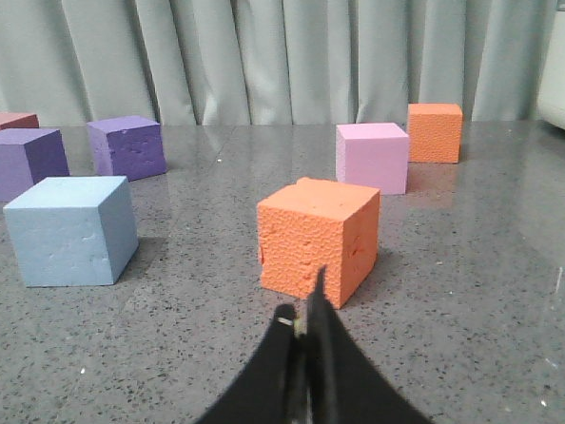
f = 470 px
Are my finger tips less than 90 mm off from the orange foam cube at 317,222?
nope
